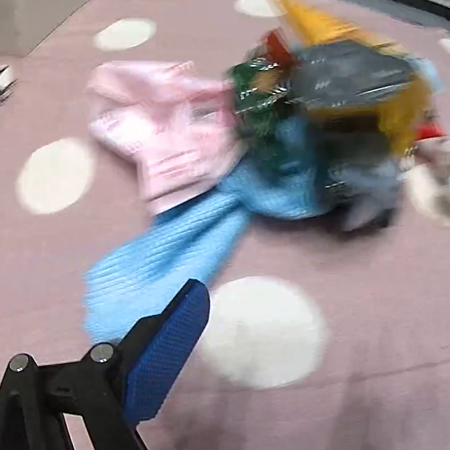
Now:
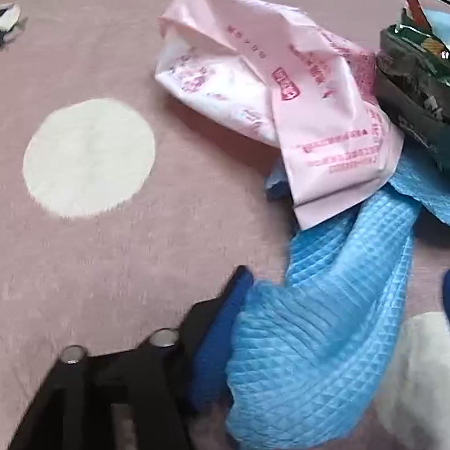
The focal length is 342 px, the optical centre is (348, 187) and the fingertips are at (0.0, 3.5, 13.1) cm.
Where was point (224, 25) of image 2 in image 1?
[125, 86]
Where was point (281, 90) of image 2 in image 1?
[155, 128]
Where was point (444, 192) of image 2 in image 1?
[267, 188]
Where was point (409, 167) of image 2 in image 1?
[245, 170]
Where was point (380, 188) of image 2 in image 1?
[212, 187]
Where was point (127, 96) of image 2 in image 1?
[79, 136]
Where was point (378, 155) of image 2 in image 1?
[198, 165]
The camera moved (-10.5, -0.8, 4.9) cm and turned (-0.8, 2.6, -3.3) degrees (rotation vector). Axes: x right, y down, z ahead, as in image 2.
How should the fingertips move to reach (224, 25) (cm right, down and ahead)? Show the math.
Match in image 1: (125, 86)
Lens distortion: too large to triangulate
Depth: about 13.6 cm
Right of the camera: about -5.6 cm
Down from the camera: about -7.4 cm
Offset = (right, down, depth) - fingertips = (-5.6, -7.4, 13.6) - (0.0, 3.5, 13.1) = (-5.6, -10.9, 0.5) cm
Between the fingers? no
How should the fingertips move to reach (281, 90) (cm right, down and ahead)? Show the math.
Match in image 1: (155, 128)
Lens distortion: too large to triangulate
Depth: about 14.4 cm
Right of the camera = (x - centre x) * depth / focal length = (281 - 348) * 14.4 / 342 = -2.8 cm
Down from the camera = (y - centre y) * depth / focal length = (90 - 187) * 14.4 / 342 = -4.1 cm
Offset = (right, down, depth) - fingertips = (-2.8, -4.1, 14.4) - (0.0, 3.5, 13.1) = (-2.8, -7.6, 1.3) cm
Between the fingers? no
